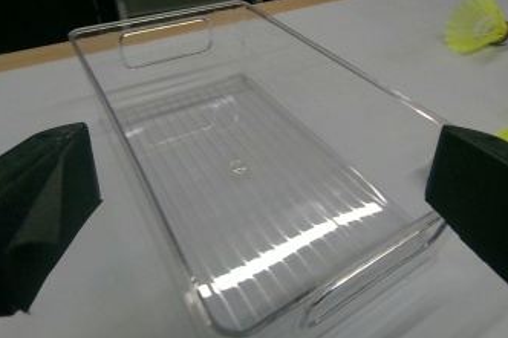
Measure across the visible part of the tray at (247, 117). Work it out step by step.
Real size ≈ 17.5 cm
Opposite edges: (154, 201), (400, 95)
Size in pixels = √((400 − 154)² + (201 − 95)²) = 268 px
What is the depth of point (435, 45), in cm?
42.9
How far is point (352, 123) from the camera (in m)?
0.30
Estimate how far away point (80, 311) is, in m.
0.18
